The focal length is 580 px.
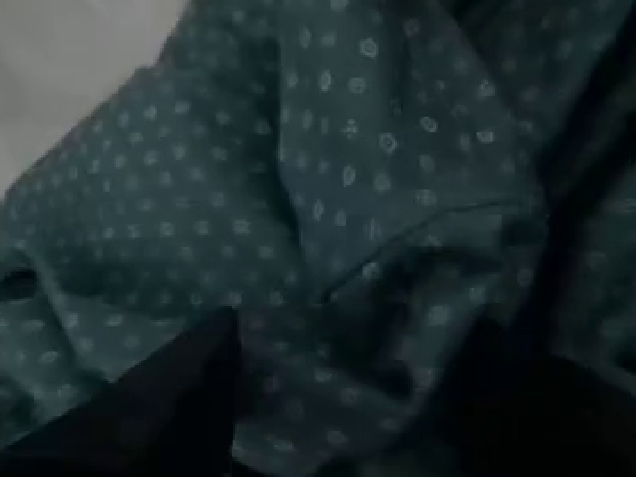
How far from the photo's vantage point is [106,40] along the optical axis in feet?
0.749

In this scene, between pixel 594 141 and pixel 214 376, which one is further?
pixel 594 141

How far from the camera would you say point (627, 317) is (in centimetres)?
11.7

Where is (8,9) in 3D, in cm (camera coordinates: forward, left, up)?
(26.8, 14.9, 11.0)

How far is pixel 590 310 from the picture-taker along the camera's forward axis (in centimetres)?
11.7

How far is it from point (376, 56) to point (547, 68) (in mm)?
37

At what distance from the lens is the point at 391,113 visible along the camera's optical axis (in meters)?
0.116

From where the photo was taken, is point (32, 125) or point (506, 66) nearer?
point (506, 66)

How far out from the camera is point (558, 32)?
0.124 m

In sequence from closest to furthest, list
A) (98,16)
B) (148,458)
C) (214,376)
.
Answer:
(148,458), (214,376), (98,16)

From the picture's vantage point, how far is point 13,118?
0.270 m

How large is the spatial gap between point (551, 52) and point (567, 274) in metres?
0.047

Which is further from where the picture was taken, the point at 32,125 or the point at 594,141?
the point at 32,125

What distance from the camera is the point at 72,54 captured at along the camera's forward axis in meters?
0.241

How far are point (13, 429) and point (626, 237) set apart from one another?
0.480 ft

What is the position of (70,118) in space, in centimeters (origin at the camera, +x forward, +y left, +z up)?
(24.5, 10.7, 5.2)

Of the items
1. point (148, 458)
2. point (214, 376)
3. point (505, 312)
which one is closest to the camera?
point (148, 458)

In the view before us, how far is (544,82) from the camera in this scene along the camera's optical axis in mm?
123

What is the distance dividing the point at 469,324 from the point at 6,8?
0.275 metres

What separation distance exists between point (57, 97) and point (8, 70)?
0.150ft

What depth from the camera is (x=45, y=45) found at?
0.827 feet

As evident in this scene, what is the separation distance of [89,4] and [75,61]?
2.4 cm

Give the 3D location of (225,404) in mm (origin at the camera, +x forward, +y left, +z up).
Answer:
(86, 14, -25)
